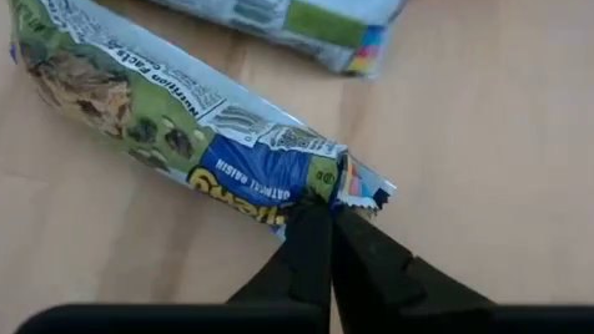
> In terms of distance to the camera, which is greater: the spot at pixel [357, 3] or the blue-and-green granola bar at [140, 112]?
That would be the spot at pixel [357, 3].
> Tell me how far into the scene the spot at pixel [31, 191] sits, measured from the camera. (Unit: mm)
Around 123 mm.
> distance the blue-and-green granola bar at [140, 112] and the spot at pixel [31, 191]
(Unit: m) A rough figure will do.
Straight line: 0.05 m.
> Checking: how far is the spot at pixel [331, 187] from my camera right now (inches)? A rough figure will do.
Roughly 4 in.
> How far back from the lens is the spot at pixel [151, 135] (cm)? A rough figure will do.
Approximately 11 cm.
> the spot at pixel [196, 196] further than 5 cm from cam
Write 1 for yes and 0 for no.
1
